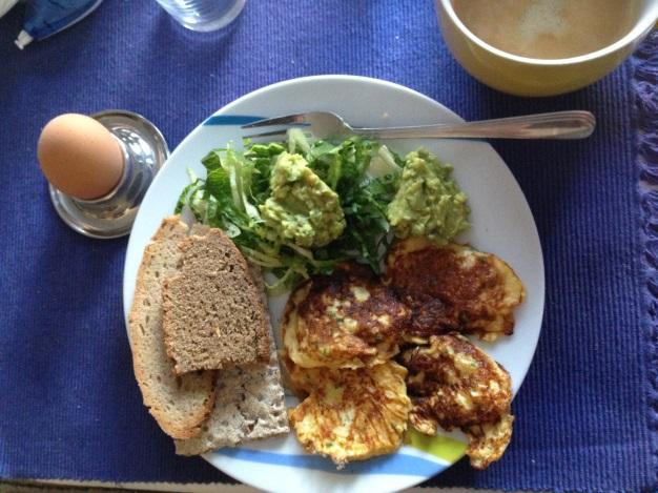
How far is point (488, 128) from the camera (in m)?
0.359
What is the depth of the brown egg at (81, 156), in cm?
37.2
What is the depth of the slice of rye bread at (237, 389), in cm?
37.2
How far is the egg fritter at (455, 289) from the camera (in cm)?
36.4
